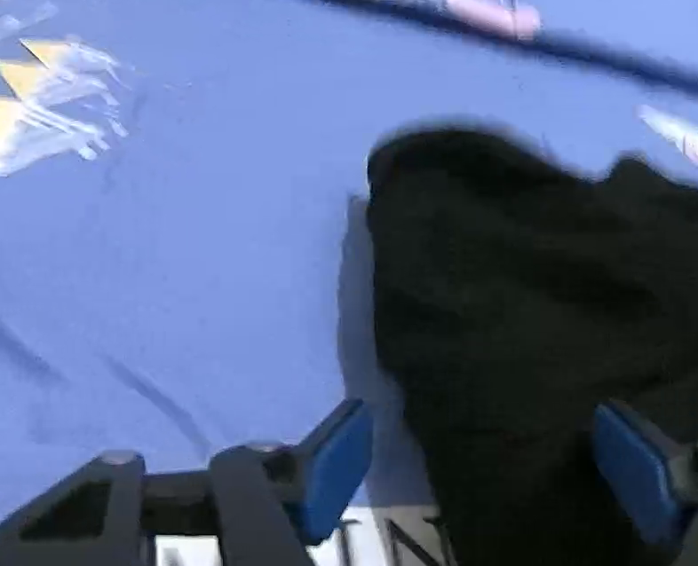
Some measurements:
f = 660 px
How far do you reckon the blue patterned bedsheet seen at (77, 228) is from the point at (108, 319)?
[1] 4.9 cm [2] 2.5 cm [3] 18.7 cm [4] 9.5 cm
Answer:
1
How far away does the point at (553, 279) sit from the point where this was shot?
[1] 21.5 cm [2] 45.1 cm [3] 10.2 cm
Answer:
1
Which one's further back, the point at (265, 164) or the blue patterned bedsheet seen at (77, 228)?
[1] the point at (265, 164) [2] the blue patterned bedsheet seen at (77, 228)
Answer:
1
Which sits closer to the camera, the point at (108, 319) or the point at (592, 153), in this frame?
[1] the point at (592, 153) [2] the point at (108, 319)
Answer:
2
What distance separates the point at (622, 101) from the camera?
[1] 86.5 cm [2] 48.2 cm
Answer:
2
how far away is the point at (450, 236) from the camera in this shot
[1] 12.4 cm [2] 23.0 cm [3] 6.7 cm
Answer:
2
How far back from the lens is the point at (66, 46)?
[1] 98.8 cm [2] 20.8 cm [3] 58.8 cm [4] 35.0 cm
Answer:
4
